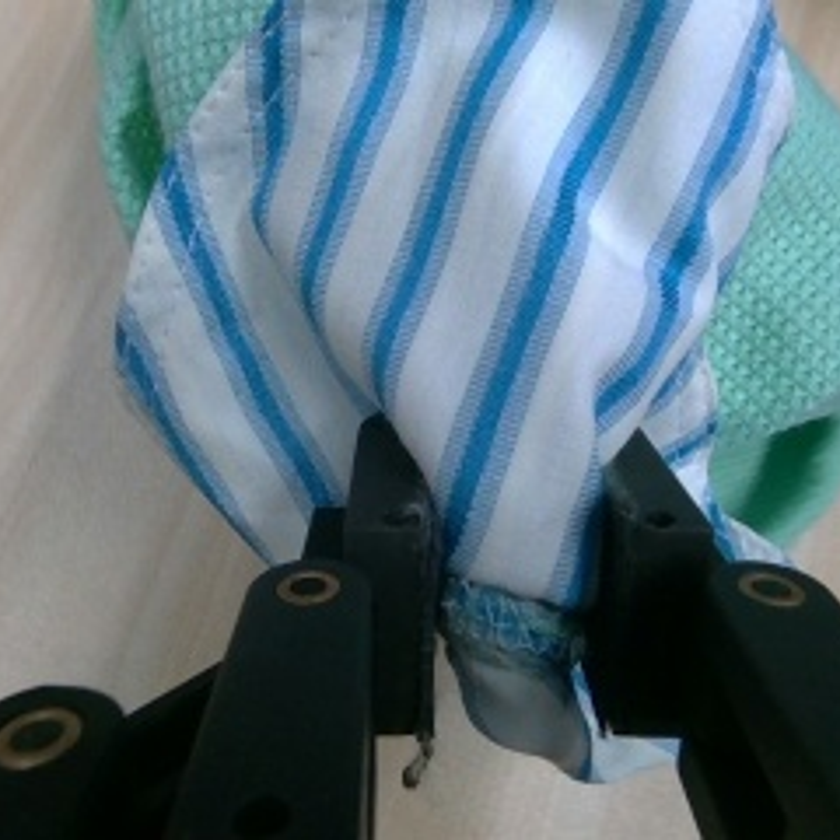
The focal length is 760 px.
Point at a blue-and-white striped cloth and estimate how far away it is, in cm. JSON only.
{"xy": [456, 201], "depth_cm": 8.2}
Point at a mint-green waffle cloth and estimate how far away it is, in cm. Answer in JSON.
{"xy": [838, 313], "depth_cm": 10.9}
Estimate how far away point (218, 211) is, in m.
0.091
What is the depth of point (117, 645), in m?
0.138
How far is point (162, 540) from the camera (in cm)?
14.2
